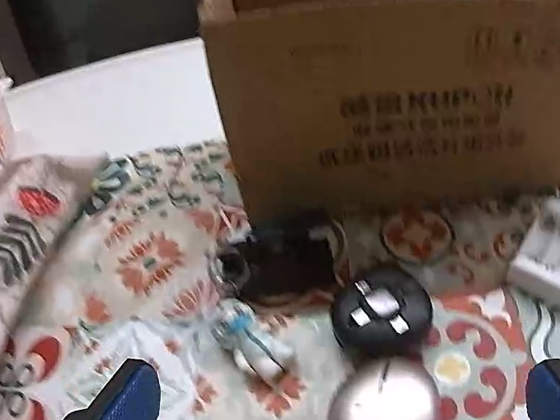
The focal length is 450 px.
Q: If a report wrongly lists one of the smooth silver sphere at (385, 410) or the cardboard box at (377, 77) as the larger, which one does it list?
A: the smooth silver sphere
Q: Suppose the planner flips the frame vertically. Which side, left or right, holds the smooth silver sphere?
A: right
